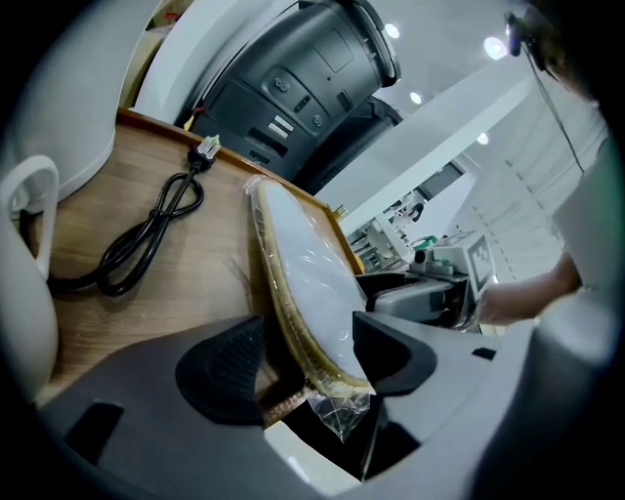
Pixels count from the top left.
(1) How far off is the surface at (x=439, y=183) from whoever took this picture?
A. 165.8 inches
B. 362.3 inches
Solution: A
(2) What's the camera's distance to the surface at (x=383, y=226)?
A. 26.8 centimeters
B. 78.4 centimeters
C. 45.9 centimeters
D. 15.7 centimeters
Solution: B
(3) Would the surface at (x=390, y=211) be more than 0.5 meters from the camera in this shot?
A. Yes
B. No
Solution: A
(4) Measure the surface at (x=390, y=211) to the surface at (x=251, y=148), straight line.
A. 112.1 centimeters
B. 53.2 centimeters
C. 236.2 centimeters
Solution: A
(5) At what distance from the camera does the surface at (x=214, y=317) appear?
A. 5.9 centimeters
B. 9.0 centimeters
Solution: B
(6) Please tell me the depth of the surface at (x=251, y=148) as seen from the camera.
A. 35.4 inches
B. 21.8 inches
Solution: B
